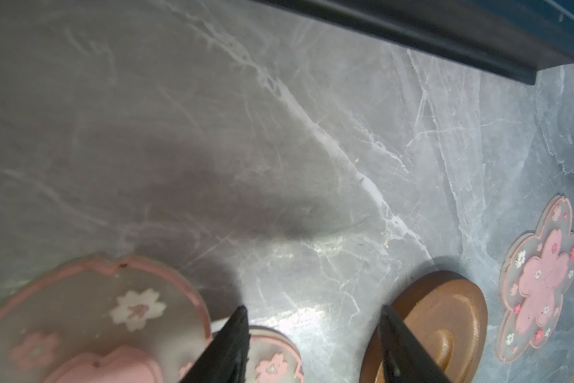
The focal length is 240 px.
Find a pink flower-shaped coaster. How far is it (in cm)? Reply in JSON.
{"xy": [542, 258], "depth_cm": 22.7}
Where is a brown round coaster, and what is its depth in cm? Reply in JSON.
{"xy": [440, 307], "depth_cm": 15.1}
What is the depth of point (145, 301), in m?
0.085
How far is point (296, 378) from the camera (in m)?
0.120
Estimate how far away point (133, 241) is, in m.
0.081
